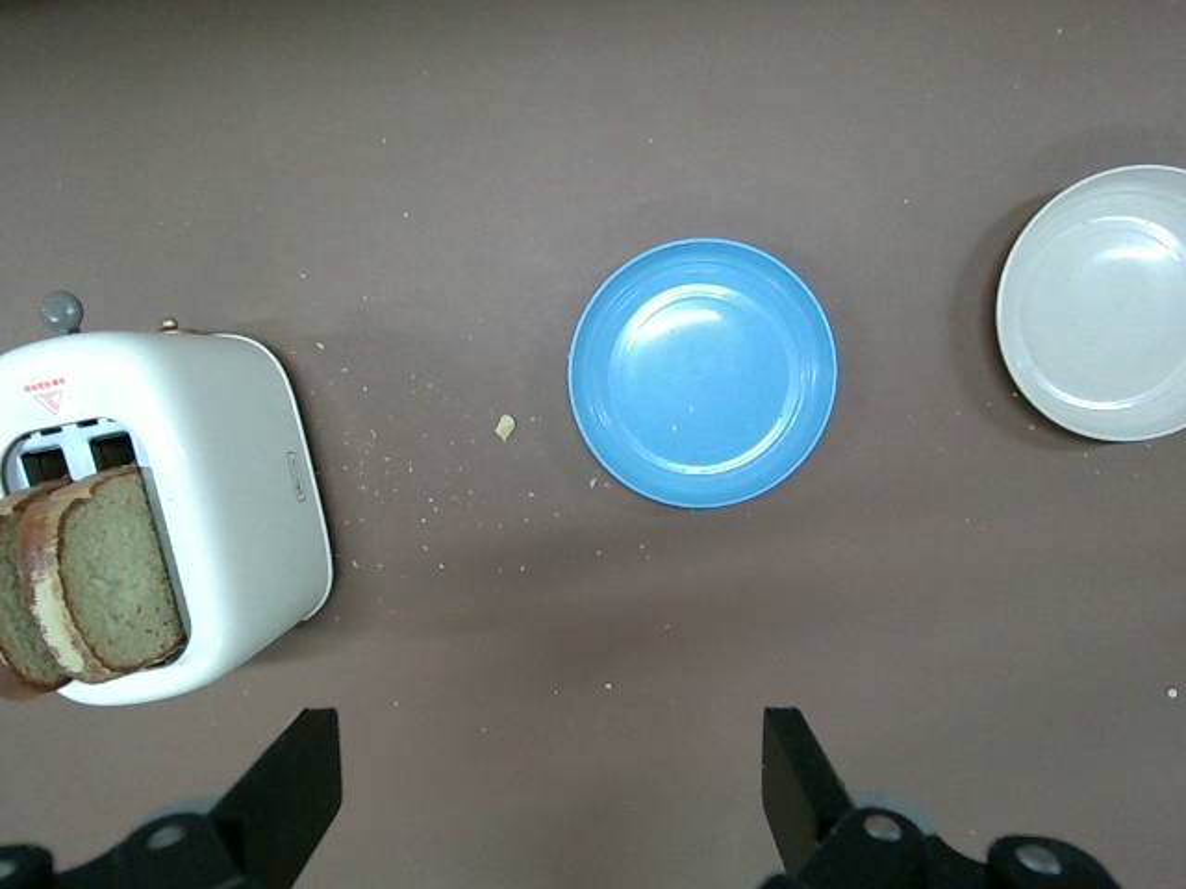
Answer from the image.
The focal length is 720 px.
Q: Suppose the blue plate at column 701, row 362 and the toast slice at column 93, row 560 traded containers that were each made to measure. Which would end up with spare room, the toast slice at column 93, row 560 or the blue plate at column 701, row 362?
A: the toast slice
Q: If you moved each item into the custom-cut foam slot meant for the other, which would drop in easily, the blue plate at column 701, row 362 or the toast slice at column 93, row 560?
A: the toast slice
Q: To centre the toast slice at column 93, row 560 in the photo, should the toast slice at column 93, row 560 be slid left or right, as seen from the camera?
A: right
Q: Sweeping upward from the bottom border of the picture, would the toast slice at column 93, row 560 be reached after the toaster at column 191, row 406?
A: no
